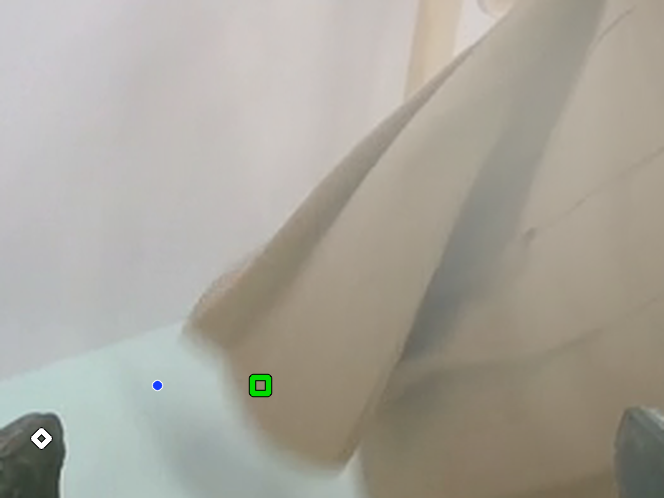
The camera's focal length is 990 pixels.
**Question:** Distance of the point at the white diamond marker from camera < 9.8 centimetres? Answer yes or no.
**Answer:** no

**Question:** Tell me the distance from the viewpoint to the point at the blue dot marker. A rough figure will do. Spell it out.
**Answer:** eighty centimetres

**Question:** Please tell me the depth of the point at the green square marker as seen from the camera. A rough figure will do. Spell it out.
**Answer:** forty-nine centimetres

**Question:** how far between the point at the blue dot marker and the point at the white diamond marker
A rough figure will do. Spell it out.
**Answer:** sixty-seven centimetres

